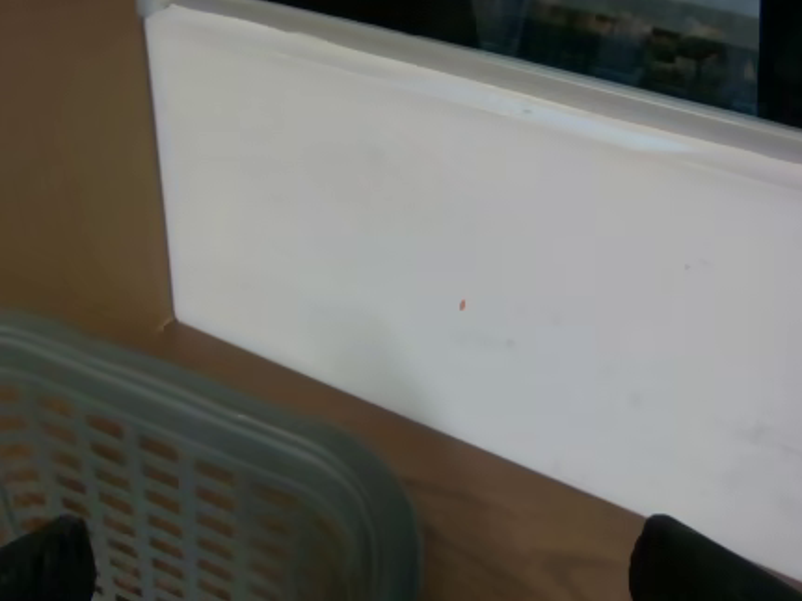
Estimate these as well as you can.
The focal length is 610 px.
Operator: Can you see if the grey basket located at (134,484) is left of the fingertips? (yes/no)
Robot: yes
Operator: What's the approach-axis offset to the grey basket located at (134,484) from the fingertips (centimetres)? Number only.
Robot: 20.4
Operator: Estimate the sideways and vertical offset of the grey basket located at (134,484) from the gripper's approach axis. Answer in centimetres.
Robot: 13.1 left / 15.9 down
